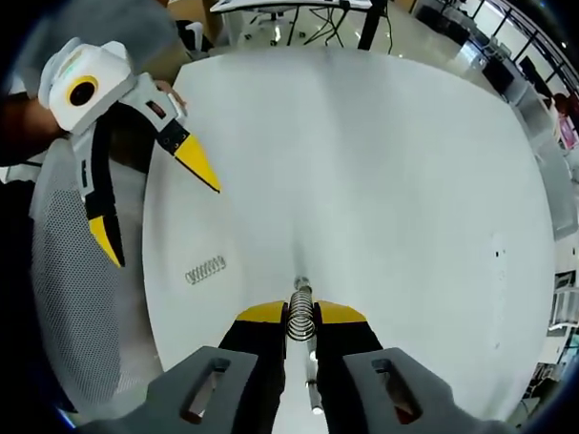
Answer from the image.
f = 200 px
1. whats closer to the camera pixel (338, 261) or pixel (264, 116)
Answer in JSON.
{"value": "pixel (338, 261)"}
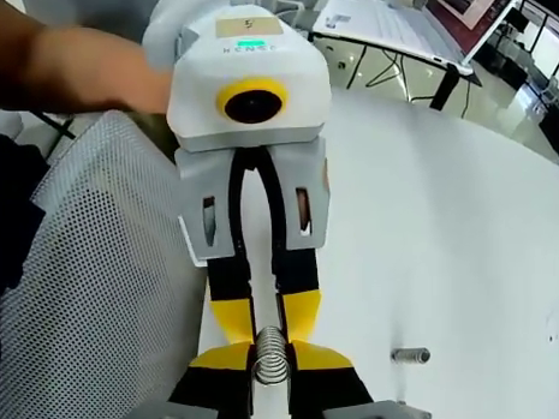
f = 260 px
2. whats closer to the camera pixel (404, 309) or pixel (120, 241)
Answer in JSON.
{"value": "pixel (120, 241)"}
